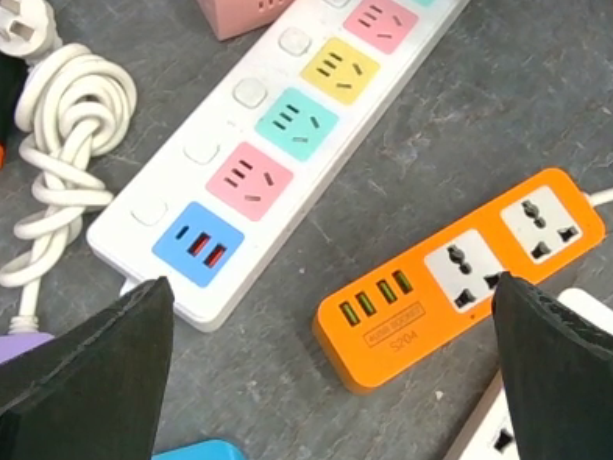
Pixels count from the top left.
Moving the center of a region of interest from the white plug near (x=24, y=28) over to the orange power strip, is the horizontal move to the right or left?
right

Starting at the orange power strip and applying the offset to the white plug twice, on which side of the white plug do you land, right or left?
left

